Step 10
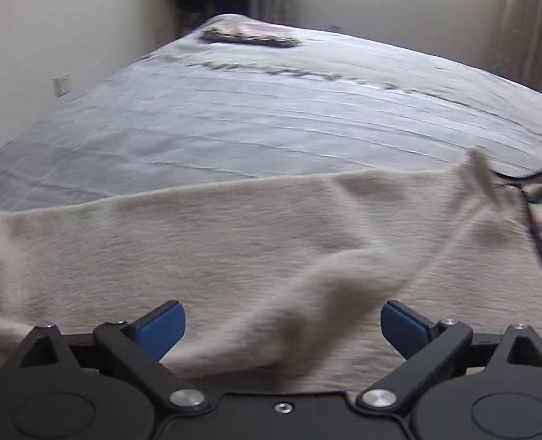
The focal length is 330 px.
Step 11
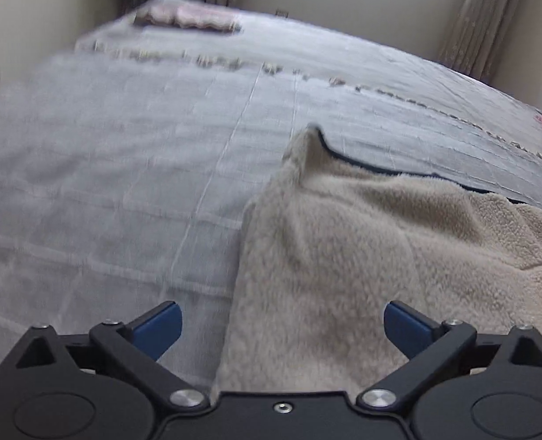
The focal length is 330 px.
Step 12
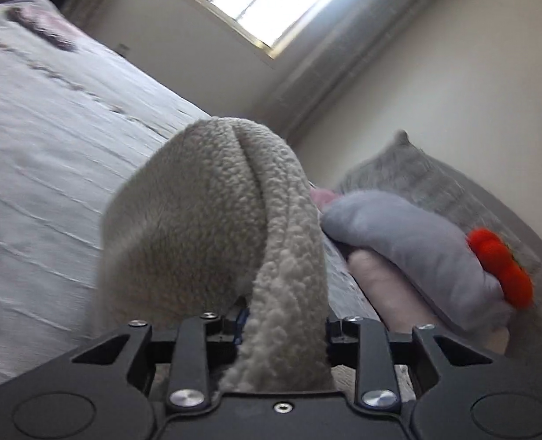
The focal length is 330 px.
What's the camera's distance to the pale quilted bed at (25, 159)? about 0.364 m
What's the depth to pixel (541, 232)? about 1.080 m
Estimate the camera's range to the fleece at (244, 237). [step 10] about 0.282 m
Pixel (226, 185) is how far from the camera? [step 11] about 0.314 m
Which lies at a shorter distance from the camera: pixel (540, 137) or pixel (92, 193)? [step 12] pixel (92, 193)
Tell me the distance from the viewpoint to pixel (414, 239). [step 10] about 0.270 m
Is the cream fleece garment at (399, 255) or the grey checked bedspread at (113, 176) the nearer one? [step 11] the cream fleece garment
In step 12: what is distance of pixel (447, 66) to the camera about 1.852 m
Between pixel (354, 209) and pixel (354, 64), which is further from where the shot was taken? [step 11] pixel (354, 64)
